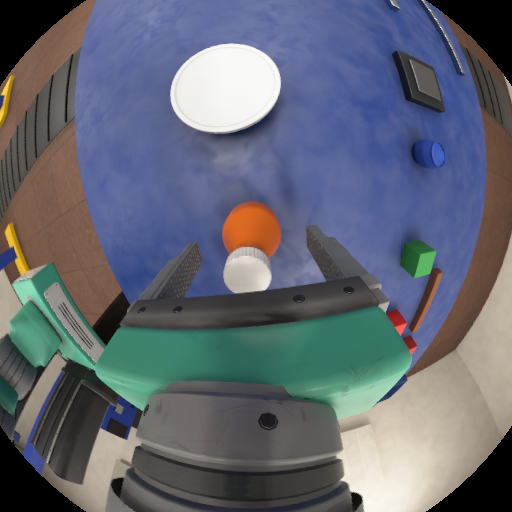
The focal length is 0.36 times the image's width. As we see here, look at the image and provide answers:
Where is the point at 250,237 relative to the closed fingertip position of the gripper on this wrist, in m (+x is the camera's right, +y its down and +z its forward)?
(-0.001, -0.004, -0.031)

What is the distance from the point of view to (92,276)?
132.5cm

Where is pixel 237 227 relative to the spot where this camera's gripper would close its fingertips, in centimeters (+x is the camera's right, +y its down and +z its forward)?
(-1.3, -1.4, -1.7)

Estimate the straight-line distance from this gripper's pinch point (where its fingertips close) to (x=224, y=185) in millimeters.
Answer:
87

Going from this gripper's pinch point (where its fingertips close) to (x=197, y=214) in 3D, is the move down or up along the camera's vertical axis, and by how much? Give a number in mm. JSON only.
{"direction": "up", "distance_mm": 42}

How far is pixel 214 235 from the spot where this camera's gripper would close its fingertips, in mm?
79

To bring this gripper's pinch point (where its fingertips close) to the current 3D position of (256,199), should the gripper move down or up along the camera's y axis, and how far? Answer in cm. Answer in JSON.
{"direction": "up", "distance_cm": 5.8}

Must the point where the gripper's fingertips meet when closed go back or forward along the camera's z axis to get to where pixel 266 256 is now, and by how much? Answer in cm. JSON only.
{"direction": "back", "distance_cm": 4.9}

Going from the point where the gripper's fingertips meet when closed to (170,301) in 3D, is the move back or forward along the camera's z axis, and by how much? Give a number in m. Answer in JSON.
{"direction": "back", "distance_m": 0.108}

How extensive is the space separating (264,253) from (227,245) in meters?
0.050

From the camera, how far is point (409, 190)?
202mm

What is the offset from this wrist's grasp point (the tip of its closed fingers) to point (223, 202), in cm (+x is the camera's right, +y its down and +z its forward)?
(-3.7, -5.5, 3.8)

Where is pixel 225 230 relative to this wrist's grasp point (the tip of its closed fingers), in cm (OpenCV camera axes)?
(-2.7, -1.4, 0.1)

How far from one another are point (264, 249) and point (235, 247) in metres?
0.024

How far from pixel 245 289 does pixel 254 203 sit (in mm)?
111

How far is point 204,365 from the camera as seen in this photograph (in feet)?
0.150

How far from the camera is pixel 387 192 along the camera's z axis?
0.679ft

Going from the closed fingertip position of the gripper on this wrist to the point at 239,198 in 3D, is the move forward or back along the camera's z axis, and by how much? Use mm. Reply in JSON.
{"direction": "forward", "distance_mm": 35}

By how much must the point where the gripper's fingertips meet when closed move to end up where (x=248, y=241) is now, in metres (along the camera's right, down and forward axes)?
(-0.002, 0.000, -0.035)

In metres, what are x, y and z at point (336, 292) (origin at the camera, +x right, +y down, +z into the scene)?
(0.031, 0.014, 0.067)
